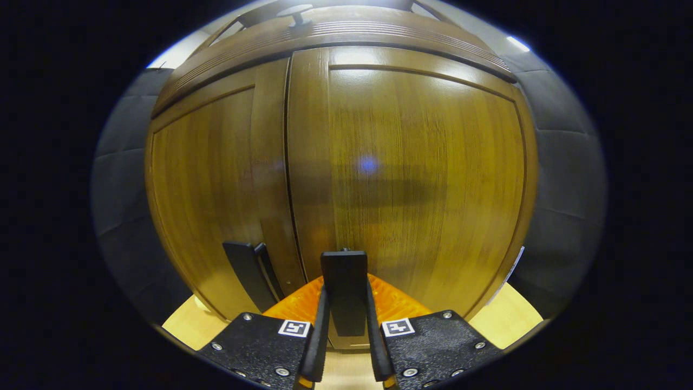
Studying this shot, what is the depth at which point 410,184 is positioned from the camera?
154 mm

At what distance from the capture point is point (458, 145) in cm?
14.4

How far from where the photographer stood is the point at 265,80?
0.115 metres

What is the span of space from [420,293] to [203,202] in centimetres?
31.2

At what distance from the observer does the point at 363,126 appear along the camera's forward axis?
140 millimetres

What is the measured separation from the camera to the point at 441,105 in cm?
13.4

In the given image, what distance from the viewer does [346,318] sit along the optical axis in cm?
12.5

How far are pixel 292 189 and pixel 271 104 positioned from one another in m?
0.093

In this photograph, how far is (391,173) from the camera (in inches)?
5.98

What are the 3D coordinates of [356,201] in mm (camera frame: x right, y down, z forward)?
(8, 2, 157)

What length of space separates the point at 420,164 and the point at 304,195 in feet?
0.364

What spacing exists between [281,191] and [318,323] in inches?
4.75

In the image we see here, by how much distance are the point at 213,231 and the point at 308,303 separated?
0.527ft

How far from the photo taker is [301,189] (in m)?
0.145

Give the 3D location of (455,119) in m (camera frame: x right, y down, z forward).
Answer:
(0.112, -0.094, 0.138)

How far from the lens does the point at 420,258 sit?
0.574 ft

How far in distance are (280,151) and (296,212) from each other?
6.2 cm

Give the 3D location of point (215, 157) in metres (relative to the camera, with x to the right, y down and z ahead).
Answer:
(-0.144, -0.051, 0.143)
